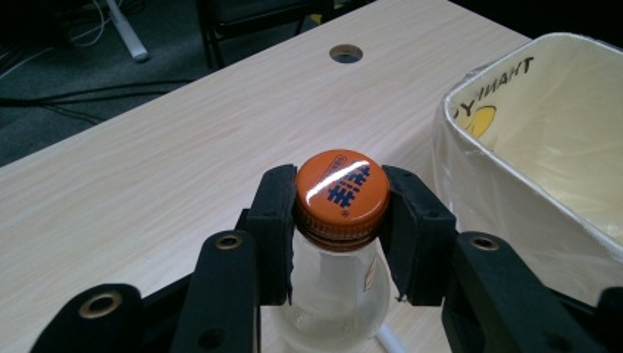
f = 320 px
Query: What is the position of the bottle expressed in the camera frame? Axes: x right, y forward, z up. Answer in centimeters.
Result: (0.9, 13.3, -6.0)
